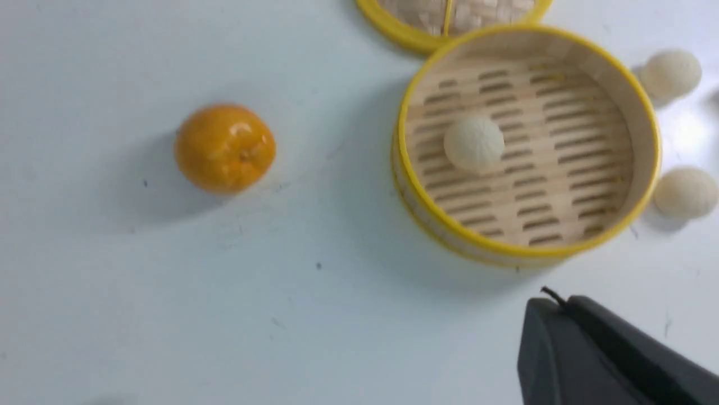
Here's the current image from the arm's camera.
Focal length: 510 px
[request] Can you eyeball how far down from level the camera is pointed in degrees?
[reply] ~72°
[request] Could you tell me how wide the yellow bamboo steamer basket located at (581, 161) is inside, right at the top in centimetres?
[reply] ~20.0 centimetres
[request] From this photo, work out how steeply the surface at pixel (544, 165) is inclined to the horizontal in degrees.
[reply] ~6°
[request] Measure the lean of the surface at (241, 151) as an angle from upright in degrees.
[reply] ~44°
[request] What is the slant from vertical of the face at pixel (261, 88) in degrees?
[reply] ~90°
